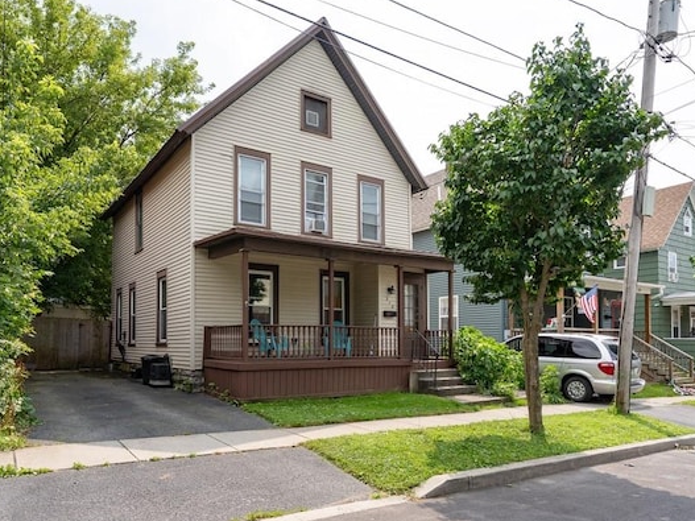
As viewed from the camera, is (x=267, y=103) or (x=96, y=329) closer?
(x=267, y=103)

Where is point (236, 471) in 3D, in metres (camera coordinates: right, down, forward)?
(-1.30, 2.47, 6.75)

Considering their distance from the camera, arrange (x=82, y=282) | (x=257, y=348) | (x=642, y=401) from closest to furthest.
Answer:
(x=257, y=348)
(x=642, y=401)
(x=82, y=282)

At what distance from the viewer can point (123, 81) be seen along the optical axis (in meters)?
21.5

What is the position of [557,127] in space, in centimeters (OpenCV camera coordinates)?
(285, -181, 789)

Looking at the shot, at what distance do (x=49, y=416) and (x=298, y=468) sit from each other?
513cm

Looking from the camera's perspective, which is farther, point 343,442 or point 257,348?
point 257,348

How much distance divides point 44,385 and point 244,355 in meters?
5.99

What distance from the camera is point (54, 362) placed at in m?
19.7

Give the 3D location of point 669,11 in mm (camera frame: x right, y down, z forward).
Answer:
(6104, -4728, 11055)

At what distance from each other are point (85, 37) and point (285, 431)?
18735 mm

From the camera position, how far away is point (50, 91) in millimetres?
9069

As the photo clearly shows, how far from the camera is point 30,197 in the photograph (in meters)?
8.40

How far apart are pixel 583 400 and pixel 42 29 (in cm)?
2143

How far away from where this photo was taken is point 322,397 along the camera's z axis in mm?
12381

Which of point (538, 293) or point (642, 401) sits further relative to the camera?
point (642, 401)

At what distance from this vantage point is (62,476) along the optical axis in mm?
6238

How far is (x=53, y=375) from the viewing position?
17460 mm

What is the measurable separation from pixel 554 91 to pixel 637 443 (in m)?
5.55

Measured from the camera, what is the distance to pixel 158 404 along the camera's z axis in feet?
36.7

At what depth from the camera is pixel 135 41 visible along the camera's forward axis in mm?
23707

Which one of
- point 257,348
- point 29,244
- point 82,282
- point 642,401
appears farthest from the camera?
point 82,282

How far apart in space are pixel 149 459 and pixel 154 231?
10.1 metres
